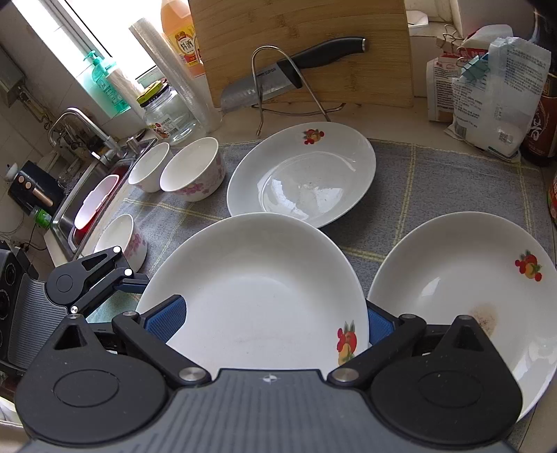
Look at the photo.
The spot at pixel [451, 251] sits 19 centimeters from the camera.
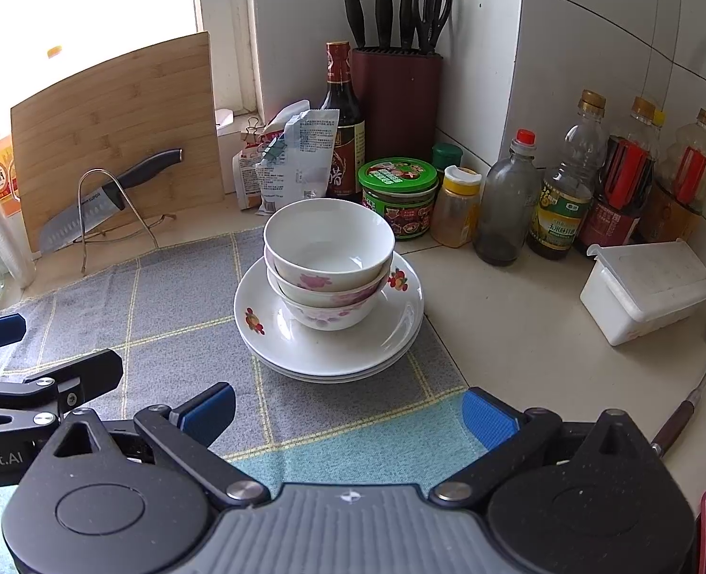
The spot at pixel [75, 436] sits 6 centimeters from the camera.
